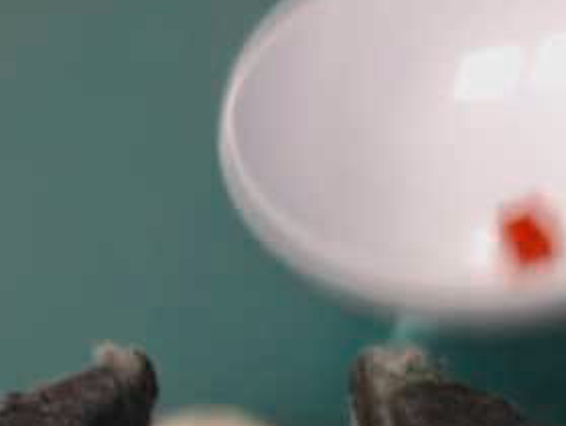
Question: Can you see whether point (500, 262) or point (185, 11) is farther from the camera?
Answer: point (185, 11)

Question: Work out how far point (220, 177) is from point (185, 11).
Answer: 99 millimeters

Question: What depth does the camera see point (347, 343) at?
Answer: 384 millimeters

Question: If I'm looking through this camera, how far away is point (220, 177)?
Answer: 448 millimeters

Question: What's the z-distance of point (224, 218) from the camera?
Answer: 433 millimeters

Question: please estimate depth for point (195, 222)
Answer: 435 millimeters

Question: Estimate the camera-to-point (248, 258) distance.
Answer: 418 millimeters

